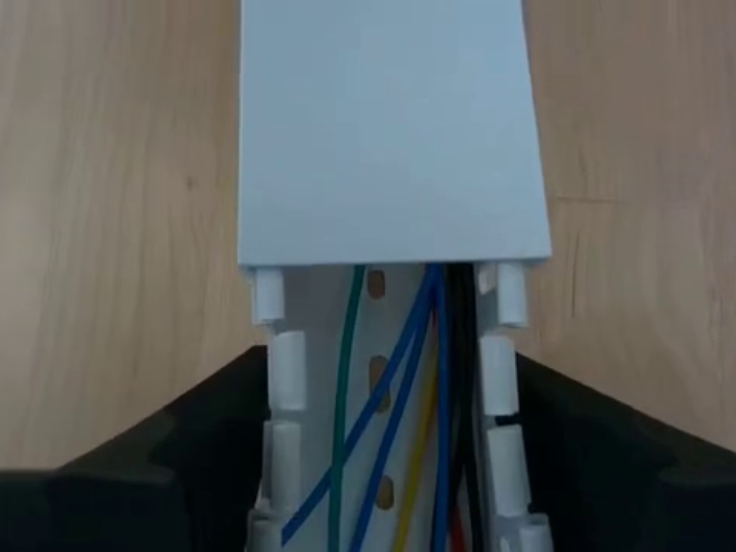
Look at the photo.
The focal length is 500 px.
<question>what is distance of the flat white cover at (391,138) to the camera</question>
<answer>The flat white cover at (391,138) sits about 8.0 centimeters away.</answer>
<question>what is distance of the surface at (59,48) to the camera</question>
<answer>The surface at (59,48) sits about 13.9 centimeters away.</answer>
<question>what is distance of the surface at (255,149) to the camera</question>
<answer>The surface at (255,149) sits about 7.9 centimeters away.</answer>
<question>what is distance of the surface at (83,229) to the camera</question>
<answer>The surface at (83,229) sits about 12.8 centimeters away.</answer>
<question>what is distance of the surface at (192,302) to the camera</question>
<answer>The surface at (192,302) sits about 12.5 centimeters away.</answer>
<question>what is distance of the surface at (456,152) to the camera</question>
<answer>The surface at (456,152) sits about 8.1 centimeters away.</answer>
